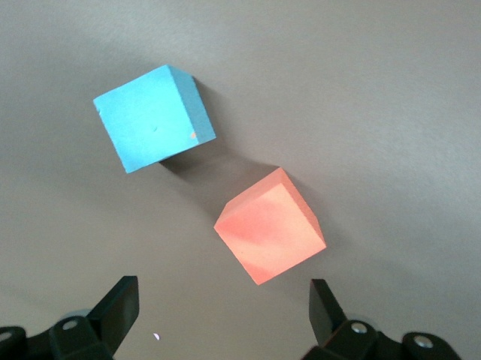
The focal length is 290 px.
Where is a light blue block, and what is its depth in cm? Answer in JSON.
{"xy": [154, 116], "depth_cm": 20.2}
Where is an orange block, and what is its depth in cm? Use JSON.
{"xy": [267, 225], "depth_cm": 21.0}
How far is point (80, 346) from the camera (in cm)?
9.0
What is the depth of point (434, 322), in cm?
27.9
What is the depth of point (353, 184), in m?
0.257
